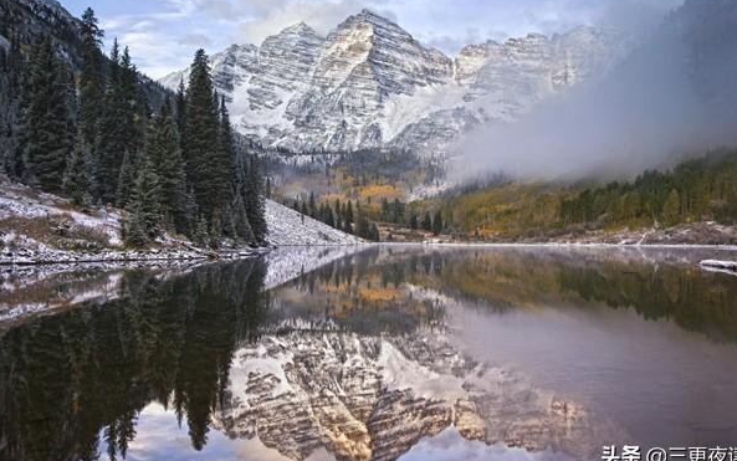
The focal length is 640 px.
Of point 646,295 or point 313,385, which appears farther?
point 646,295

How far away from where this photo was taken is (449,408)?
602 inches

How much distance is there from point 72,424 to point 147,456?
229 centimetres

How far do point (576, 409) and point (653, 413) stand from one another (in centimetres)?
162

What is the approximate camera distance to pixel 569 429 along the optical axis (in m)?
13.4

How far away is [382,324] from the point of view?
28.8 meters

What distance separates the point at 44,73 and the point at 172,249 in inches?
1029

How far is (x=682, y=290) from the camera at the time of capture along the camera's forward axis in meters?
43.7

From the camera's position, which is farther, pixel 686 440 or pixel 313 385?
pixel 313 385

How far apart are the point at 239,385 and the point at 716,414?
11.3 m

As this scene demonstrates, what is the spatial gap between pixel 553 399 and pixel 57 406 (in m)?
11.4

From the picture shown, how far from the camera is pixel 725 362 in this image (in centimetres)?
1973

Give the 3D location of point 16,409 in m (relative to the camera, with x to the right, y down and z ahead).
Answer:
(-7.48, 3.81, 13.66)

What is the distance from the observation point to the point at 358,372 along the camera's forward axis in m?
19.2

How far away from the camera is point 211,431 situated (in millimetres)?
13113

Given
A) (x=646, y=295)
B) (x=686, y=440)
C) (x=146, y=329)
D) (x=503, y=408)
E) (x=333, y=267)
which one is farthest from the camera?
(x=333, y=267)

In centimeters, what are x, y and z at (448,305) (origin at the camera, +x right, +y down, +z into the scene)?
(451, 423, 3657)

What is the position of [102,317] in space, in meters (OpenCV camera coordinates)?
(-10.93, 3.58, 26.44)

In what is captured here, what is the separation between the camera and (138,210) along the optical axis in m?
70.9

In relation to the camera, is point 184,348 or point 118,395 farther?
point 184,348

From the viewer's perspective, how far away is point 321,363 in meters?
20.5

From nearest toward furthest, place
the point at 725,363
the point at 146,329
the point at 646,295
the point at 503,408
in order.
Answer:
the point at 503,408
the point at 725,363
the point at 146,329
the point at 646,295

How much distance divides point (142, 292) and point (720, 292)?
1399 inches
